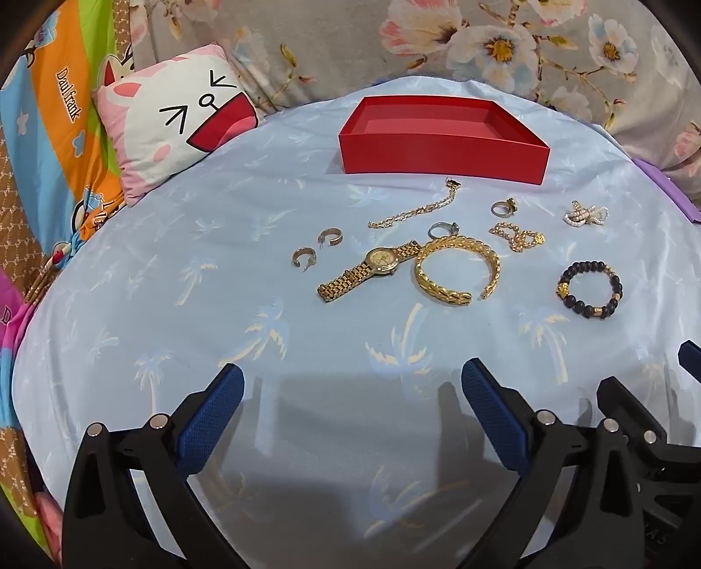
Prompt: Figure out whether the cat-face pillow at column 175, row 122 or the spot at column 179, row 414 is nearer the camera.
Response: The spot at column 179, row 414.

Prompt: Of the gold watch at column 366, row 269 and the empty red box at column 443, row 156, which is a longer way from the camera?
Response: The empty red box.

Prompt: From the camera's point of view, which is nearer: the spot at column 241, row 184 or the spot at column 462, row 103?
Response: The spot at column 241, row 184.

Prompt: What's the spatial distance between the spot at column 462, row 103 and the cat-face pillow at column 175, row 122?
Response: 548 millimeters.

Prompt: Depth of the spot at column 434, row 314 from the viewer?
Response: 151 millimeters.

